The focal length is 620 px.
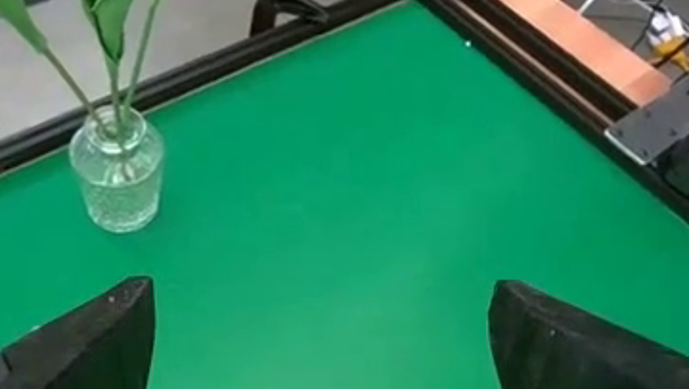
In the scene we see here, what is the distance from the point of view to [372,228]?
0.57m

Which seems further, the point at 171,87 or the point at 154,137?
the point at 171,87

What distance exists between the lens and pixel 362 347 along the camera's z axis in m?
0.50

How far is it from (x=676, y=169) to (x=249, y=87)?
428 mm

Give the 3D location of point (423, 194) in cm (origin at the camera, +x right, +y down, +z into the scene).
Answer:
(7.2, 0.0, 60.8)

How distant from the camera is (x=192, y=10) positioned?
76.23 inches

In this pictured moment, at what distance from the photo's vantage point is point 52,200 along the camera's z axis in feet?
1.66

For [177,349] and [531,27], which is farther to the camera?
[531,27]

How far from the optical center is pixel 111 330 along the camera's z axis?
8.4 cm

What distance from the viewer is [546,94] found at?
0.72m

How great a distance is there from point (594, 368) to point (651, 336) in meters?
0.56

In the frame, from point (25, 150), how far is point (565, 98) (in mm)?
561

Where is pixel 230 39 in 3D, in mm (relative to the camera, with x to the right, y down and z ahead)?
(-354, -478, 1887)

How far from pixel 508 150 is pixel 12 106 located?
140.4 cm

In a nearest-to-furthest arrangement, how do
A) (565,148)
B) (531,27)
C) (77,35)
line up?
(565,148) → (531,27) → (77,35)

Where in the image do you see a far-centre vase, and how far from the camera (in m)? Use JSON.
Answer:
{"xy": [117, 177], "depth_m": 0.445}

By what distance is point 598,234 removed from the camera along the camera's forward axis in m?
0.63

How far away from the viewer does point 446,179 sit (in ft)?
2.06
